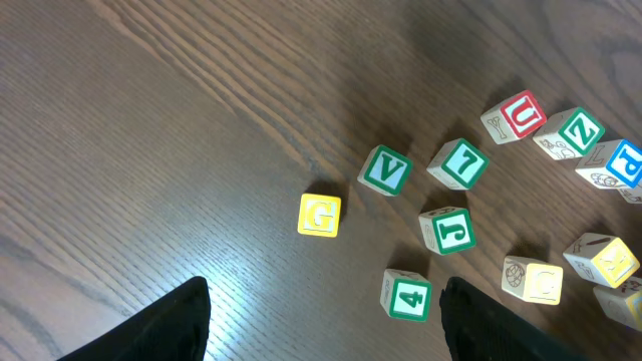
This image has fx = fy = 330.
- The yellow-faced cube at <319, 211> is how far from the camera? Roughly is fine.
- ~24 centimeters
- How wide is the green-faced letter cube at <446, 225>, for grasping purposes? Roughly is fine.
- ~4 centimeters
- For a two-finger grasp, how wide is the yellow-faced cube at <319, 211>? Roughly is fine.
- ~3 centimeters
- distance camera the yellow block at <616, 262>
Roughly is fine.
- ~26 centimeters
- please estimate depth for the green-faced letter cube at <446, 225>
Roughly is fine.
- ~25 centimeters
